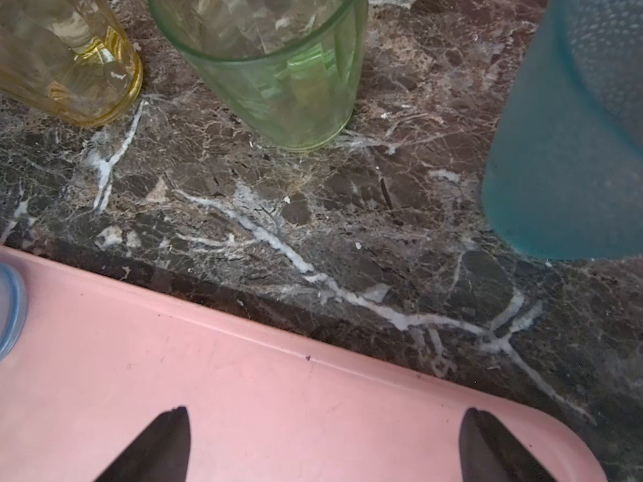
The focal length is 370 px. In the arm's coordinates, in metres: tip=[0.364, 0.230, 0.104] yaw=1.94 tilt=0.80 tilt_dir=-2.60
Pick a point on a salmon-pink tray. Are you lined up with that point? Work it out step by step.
Salmon-pink tray: at (324, 452)
Where the gripper would land, going straight down: (349, 394)
Offset right in the image ≈ -0.013 m
Offset up in the image ≈ -0.024 m
Image right, in the arm's axes = (cos(yaw), sin(yaw)) = (cos(1.94), sin(1.94)) = (-0.361, 0.933)
Image up, in the arm's axes = (-sin(yaw), cos(yaw)) = (-0.933, -0.361)
Move = offset right · image right + offset up · image up = -0.013 · (-0.361, 0.933) + (-0.024) · (-0.933, -0.361) = (0.027, -0.003) m
New position = tip + move = (0.364, 0.230) + (0.027, -0.003) = (0.391, 0.227) m
Distance to move = √(0.027² + (-0.003)²) = 0.027 m
Lined up (within 0.02 m)? 0.027 ≥ 0.02, so no
